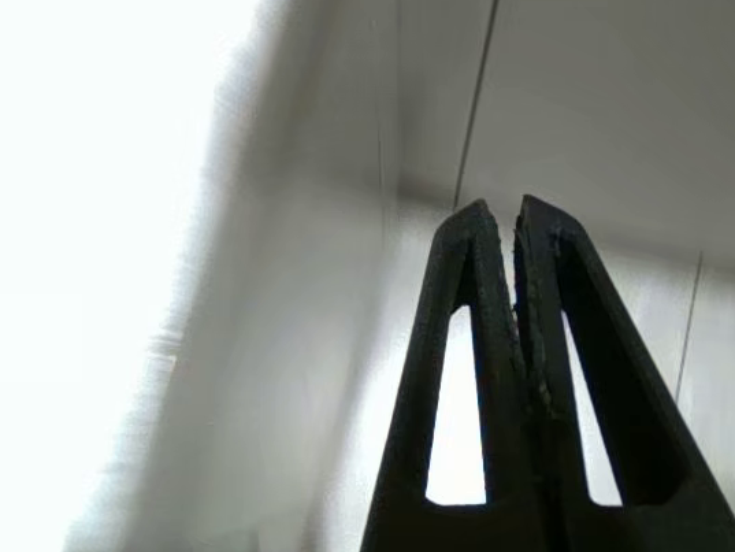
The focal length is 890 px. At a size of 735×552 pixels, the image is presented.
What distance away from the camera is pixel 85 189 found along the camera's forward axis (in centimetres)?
19.0

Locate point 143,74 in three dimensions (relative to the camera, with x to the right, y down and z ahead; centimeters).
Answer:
(-4.8, -4.3, 19.5)

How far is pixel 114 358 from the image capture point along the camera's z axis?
0.18m

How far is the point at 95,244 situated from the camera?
18.7cm

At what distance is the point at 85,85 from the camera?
196mm

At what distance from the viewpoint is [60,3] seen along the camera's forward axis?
201mm

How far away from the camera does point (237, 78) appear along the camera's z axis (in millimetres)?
198

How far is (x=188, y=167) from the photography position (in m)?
0.19

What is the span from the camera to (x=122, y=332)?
183 millimetres

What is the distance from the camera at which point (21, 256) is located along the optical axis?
18.8 cm
